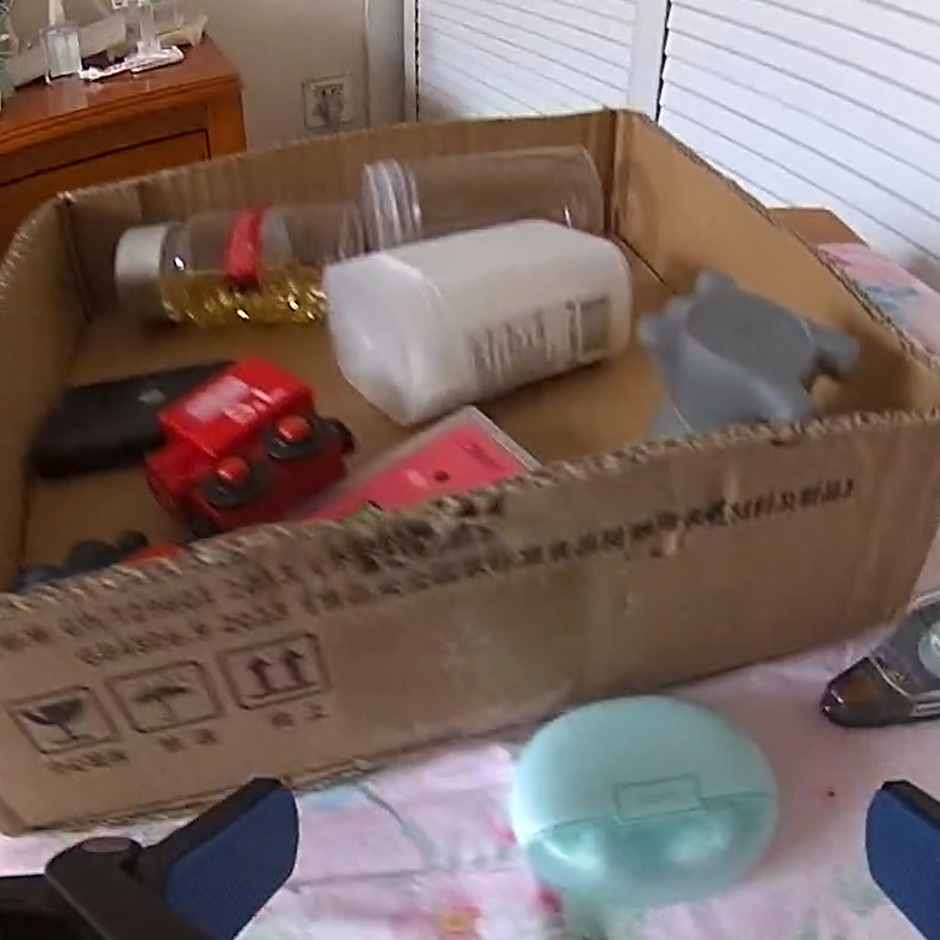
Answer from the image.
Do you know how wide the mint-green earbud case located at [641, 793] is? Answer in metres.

0.06 metres

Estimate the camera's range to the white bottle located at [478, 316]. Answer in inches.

10 inches

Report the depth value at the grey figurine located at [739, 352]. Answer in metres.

0.19 metres

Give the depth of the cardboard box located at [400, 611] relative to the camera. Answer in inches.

7 inches

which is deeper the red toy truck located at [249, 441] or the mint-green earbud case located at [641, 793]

The red toy truck

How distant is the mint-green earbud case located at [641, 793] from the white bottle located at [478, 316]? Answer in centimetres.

14 centimetres

